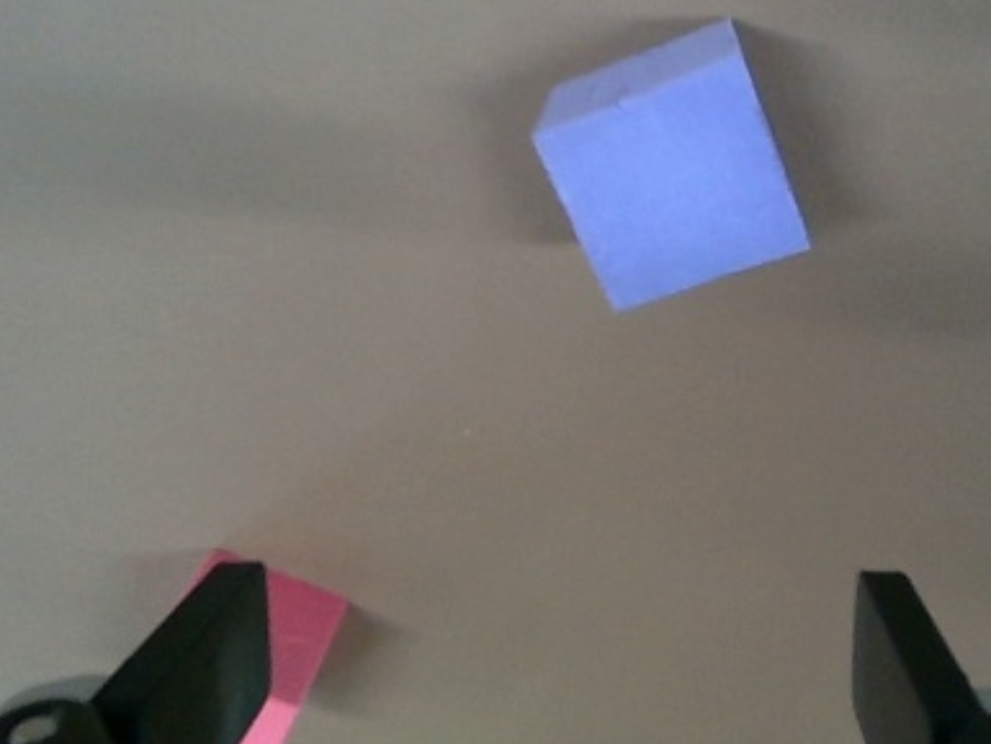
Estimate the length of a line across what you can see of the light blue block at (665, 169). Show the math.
Actual size ≈ 6.1 cm
Edge pixels: (565, 205), (771, 132)
Apparent size = √((771 − 565)² + (205 − 132)²) = 219 px
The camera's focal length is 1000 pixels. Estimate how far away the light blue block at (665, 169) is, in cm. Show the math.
Depth = focal length × actual size / apparent size = 1000 × 6.1 / 219 = 27.9 cm
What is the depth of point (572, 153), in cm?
27.9
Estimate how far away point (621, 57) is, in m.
0.33
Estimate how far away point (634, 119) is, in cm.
27.5
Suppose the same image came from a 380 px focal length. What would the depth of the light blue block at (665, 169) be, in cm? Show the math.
Depth = focal length × actual size / apparent size = 380 × 6.1 / 219 = 10.6 cm
